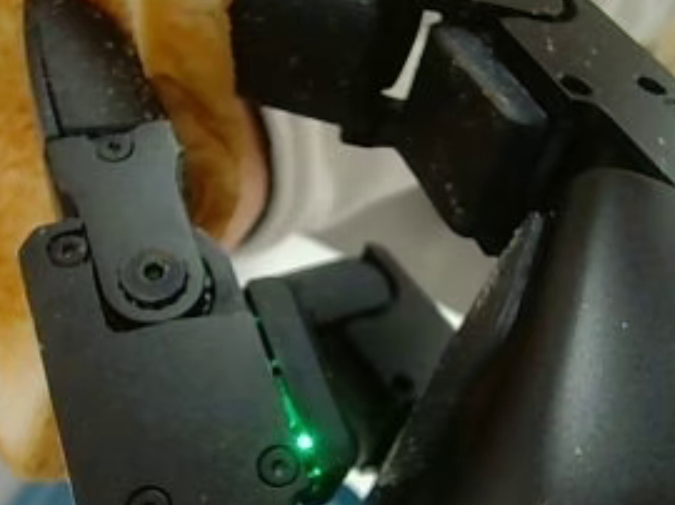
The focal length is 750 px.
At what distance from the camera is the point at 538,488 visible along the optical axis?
0.182 ft

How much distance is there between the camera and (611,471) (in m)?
0.057

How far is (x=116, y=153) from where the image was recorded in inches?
3.36

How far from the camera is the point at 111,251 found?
0.079 m

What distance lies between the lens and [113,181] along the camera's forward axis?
8.3 cm

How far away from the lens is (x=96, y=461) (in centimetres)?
6.9

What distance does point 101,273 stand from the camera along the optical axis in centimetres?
7.7
